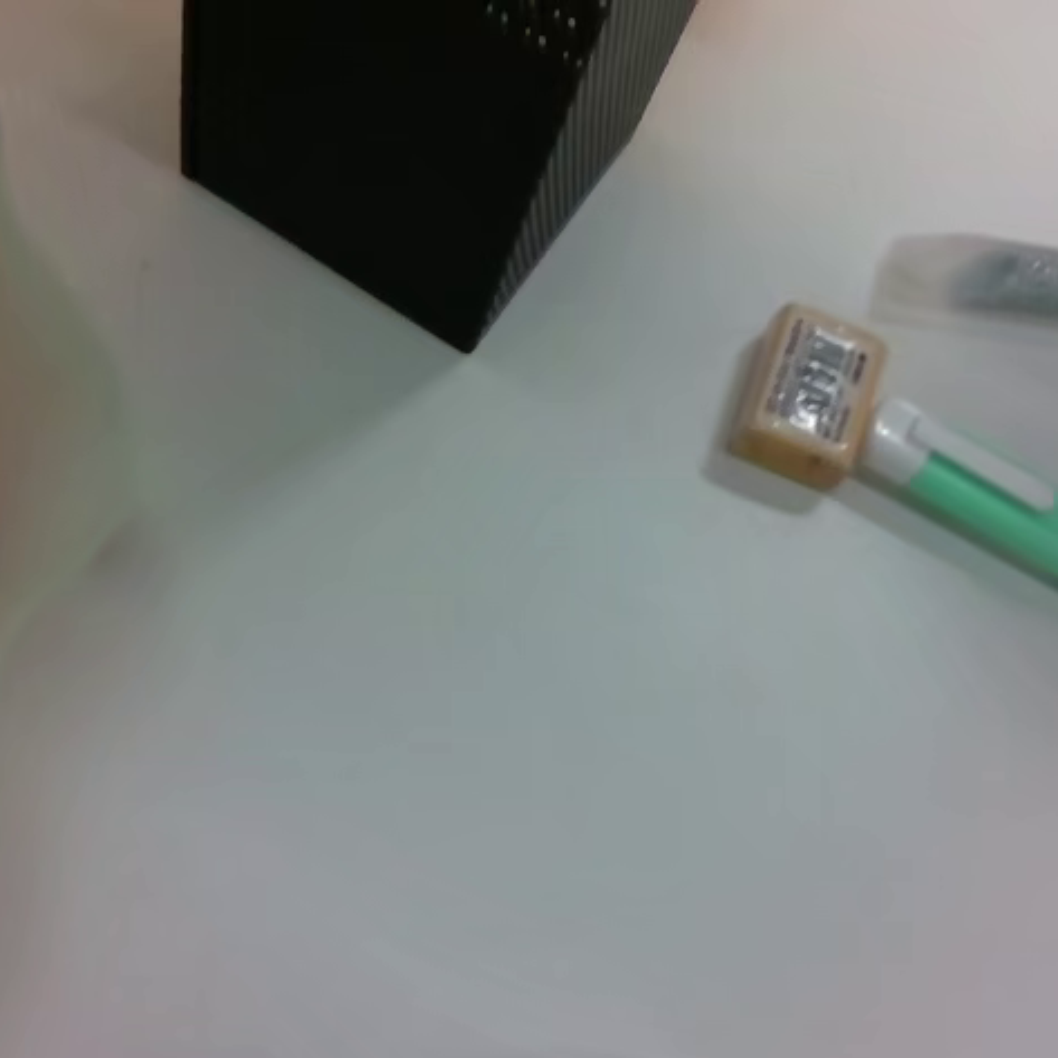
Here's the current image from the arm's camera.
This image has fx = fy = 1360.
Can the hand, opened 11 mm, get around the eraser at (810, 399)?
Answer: Nope
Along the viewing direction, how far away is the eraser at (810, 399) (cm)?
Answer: 26.8 cm
